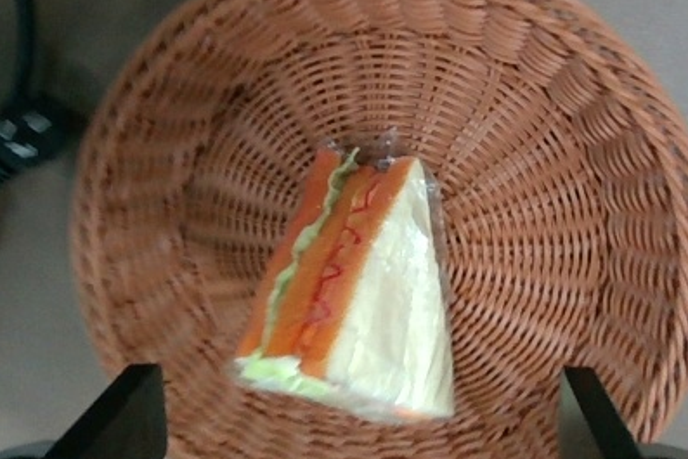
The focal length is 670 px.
Q: With the sandwich at <361, 300> as reference, answer right or left: where is the basket at <586, 134> in the image?
A: Right.
Q: For reaching the basket at <586, 134>, does the sandwich at <361, 300> go up or down in the picture?
A: Up.
